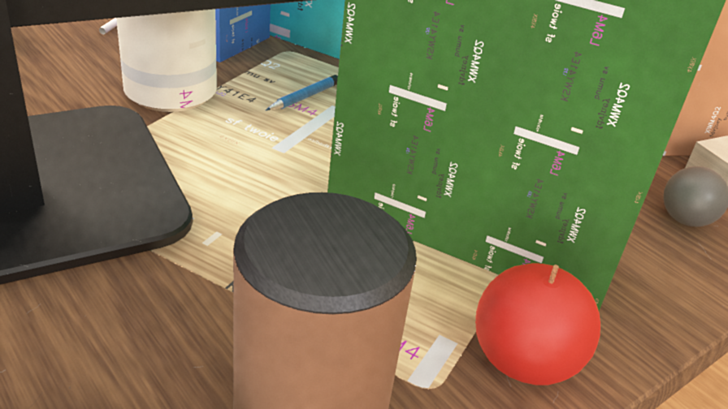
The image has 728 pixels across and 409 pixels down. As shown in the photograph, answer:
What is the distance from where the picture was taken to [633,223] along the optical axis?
1.295 feet

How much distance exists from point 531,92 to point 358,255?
0.155 meters

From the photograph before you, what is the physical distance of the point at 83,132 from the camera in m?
0.519

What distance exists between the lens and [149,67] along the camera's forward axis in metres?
0.545

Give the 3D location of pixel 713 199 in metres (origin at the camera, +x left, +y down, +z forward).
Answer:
(-0.237, -0.004, 0.494)

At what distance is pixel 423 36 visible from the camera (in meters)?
0.398

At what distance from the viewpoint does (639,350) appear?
41.6 centimetres

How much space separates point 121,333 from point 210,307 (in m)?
0.049

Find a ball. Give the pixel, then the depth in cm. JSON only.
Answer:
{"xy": [696, 196], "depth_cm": 49.5}

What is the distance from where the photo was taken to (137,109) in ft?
1.883

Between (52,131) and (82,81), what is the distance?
99 mm

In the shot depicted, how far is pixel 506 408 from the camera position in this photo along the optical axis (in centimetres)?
37.2

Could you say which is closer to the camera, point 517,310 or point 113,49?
point 517,310

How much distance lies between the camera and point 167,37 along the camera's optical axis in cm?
53.2

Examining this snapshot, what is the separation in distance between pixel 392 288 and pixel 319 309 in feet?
0.099

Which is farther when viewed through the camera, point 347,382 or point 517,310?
point 517,310

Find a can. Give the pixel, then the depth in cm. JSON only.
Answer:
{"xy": [319, 303], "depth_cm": 26.6}

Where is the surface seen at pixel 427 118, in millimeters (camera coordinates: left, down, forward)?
(-37, -50, 422)

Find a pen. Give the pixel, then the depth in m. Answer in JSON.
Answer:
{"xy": [304, 92], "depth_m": 0.607}

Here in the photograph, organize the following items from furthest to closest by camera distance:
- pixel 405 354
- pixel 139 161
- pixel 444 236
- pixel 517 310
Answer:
pixel 139 161
pixel 444 236
pixel 405 354
pixel 517 310
